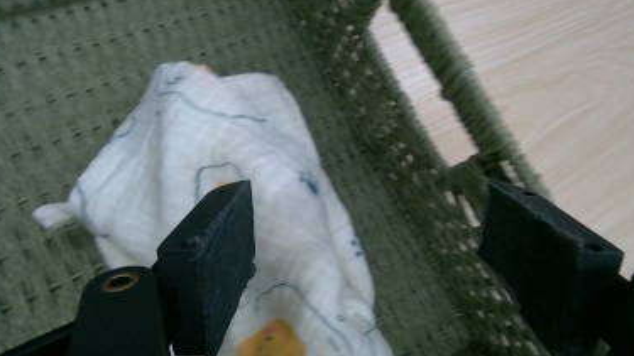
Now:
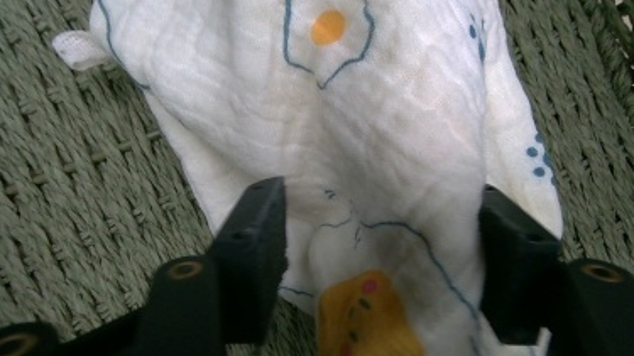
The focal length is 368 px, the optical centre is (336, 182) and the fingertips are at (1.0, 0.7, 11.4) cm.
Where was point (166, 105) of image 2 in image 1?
[119, 244]
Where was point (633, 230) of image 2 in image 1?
[424, 297]
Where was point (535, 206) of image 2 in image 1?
[357, 276]
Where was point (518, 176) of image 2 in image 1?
[346, 257]
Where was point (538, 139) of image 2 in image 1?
[356, 235]
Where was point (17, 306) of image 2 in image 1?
out of view
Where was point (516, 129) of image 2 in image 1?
[344, 231]
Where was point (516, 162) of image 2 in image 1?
[345, 249]
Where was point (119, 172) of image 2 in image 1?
[70, 295]
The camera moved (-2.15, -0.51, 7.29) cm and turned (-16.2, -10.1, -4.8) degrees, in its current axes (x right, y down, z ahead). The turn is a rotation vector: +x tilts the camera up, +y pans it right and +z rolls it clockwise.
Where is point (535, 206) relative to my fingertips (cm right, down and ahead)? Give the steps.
In image 1: (357, 276)
Lens distortion: small
Corrected for the turn = (357, 276) rotated by (16.2, 10.1, 4.8) degrees = (418, 175)
Shift in x = 418 - 535 = -117 px
Pixels from centre = 418 - 336 = 82 px
Depth = (focal length * move right - pixels from centre * move ahead) / shift = (368 * (-2.15) - 82 * 7.29) / (-117) = (-791.2 - 597.78) / (-117) = -1388.98 / (-117) = 11.9 cm
Right of the camera = (x - centre x) * depth / focal length = (535 - 336) * 11.9 / 368 = 6.4 cm
Down from the camera = (y - centre y) * depth / focal length = (206 - 182) * 11.9 / 368 = 0.8 cm
Offset = (right, down, depth) - fingertips = (6.4, 0.8, 11.9) - (1.0, 0.7, 11.4) = (5.4, 0.1, 0.5) cm
Between the fingers? no
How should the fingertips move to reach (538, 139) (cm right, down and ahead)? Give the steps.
In image 1: (356, 235)
Lens distortion: small
Corrected for the turn = (356, 235) rotated by (16.2, 10.1, 4.8) degrees = (422, 134)
Shift in x = 422 - 538 = -116 px
Pixels from centre = 422 - 336 = 86 px
Depth = (focal length * move right - pixels from centre * move ahead) / shift = (368 * (-2.15) - 86 * 7.29) / (-116) = (-791.2 - 626.94) / (-116) = -1418.14 / (-116) = 12.2 cm
Right of the camera = (x - centre x) * depth / focal length = (538 - 336) * 12.2 / 368 = 6.7 cm
Down from the camera = (y - centre y) * depth / focal length = (139 - 182) * 12.2 / 368 = -1.4 cm
Offset = (right, down, depth) - fingertips = (6.7, -1.4, 12.2) - (1.0, 0.7, 11.4) = (5.7, -2.1, 0.8) cm
Between the fingers? no
